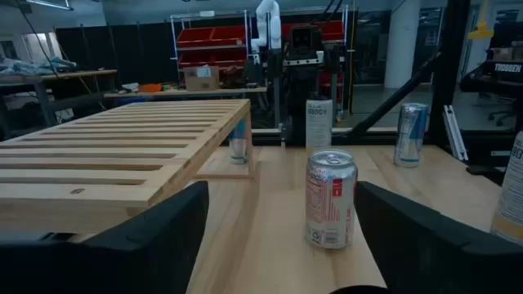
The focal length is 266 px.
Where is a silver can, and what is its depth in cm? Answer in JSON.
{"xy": [330, 199], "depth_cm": 32.3}
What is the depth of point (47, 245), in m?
0.04
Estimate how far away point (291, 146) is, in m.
0.76
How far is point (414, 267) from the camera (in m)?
0.07
